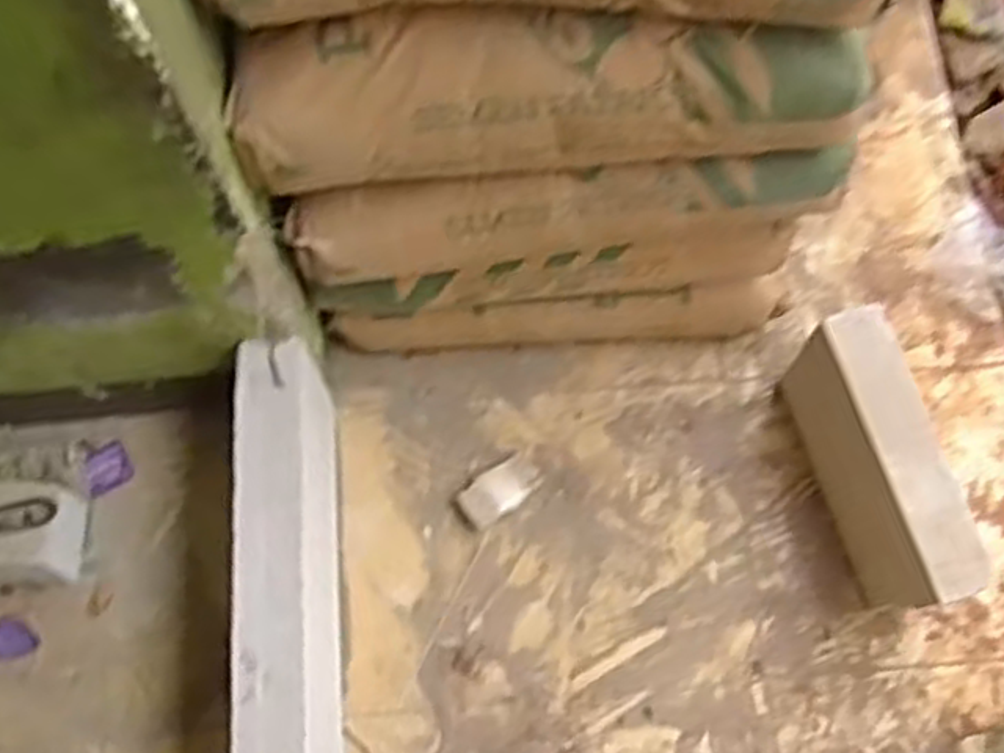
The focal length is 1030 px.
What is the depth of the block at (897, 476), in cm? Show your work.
Endpoints: (824, 320), (940, 606)
True size ≈ 37.1 cm
Size in the image = √((940 - 824)² + (606 - 320)²) = 309 px
Distance from the camera = focal length × true size / size in the image = 1030 × 37.1 / 309 = 123.7 cm
